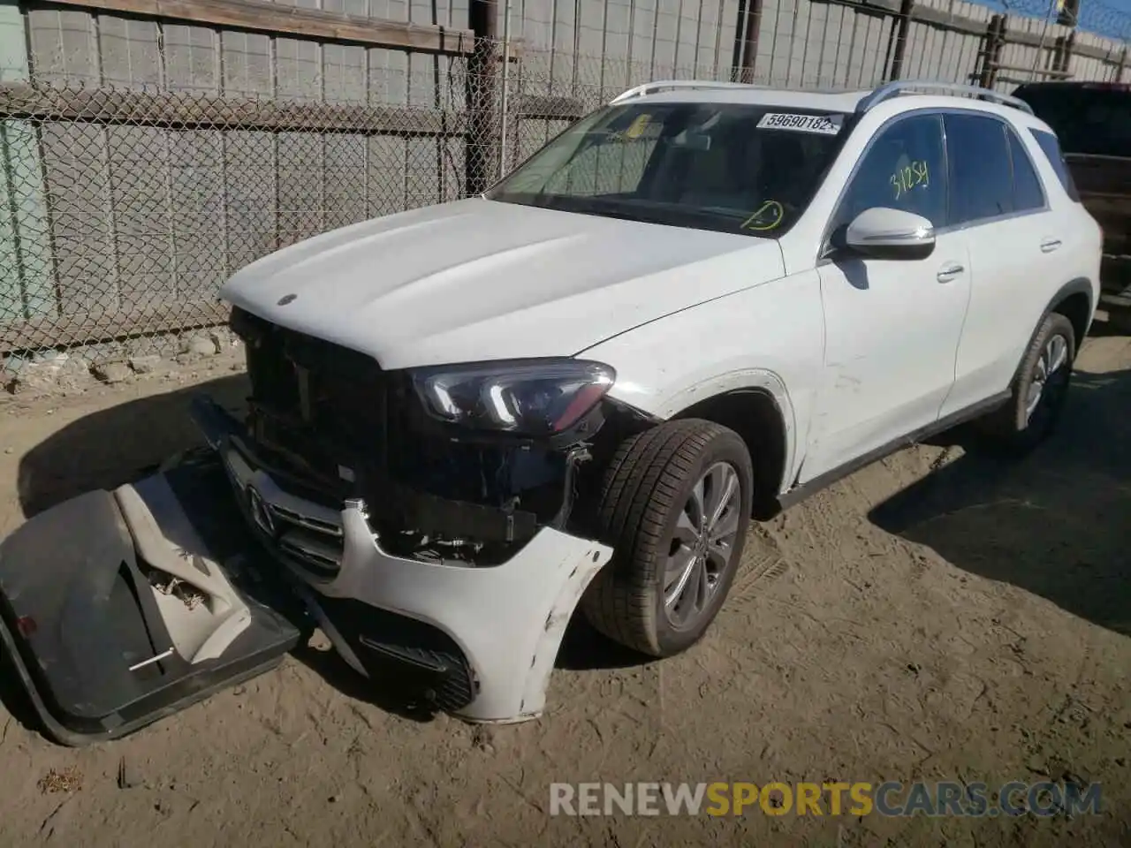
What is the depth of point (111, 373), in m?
5.39
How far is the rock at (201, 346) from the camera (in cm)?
584.4
